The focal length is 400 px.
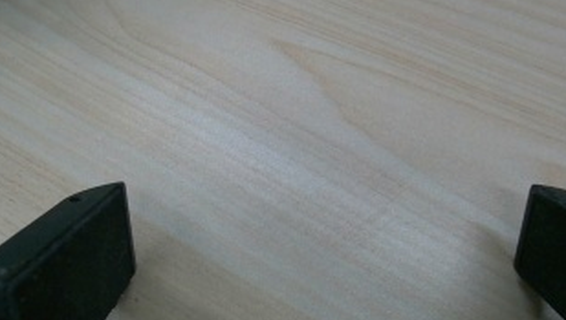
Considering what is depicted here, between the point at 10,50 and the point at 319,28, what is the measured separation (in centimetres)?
13.5

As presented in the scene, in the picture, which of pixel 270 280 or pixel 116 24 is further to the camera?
pixel 116 24

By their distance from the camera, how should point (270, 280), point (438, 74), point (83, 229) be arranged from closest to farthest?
1. point (83, 229)
2. point (270, 280)
3. point (438, 74)

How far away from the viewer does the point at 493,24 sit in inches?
6.82

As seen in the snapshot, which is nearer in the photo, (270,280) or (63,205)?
(63,205)

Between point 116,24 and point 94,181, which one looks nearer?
point 94,181

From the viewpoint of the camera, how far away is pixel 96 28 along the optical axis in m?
0.179

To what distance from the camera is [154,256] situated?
0.423 ft

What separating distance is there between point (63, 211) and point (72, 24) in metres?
0.136

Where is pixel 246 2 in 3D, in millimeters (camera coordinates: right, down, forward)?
(-17, -72, 184)

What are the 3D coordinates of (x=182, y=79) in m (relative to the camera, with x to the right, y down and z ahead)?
(-0.041, -0.033, 0.164)

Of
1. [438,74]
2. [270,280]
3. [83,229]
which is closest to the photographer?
[83,229]

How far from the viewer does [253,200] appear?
13.7cm

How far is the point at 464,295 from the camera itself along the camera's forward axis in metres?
0.120

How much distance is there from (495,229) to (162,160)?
11.8 cm

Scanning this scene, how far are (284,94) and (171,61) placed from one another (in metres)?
0.051

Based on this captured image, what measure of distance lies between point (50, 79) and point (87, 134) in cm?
3.5

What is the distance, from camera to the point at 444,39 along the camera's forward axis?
17.0 centimetres

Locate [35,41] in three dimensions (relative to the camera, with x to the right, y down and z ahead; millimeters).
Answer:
(-109, -52, 177)

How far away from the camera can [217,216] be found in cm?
13.5

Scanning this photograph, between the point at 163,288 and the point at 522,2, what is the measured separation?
19.1 cm

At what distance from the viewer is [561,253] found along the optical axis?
8.1 cm

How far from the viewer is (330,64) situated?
0.165 m
